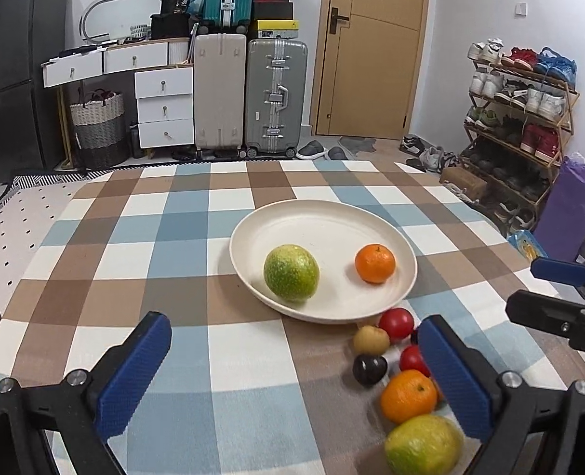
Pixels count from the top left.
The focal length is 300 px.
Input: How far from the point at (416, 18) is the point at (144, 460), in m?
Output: 3.15
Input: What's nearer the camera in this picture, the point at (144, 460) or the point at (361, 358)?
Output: point at (144, 460)
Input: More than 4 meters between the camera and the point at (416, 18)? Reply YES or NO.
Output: NO
